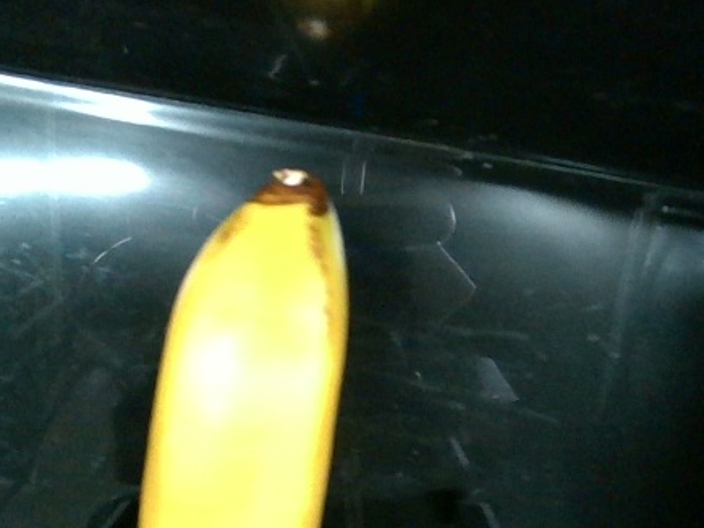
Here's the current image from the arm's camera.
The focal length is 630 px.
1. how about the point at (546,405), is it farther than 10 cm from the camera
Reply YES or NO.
YES
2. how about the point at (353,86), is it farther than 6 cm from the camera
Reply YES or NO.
YES
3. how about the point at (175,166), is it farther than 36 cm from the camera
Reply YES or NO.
NO
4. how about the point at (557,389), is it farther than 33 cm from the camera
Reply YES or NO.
NO
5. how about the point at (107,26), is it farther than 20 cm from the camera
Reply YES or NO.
NO
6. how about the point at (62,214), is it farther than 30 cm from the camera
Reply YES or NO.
NO
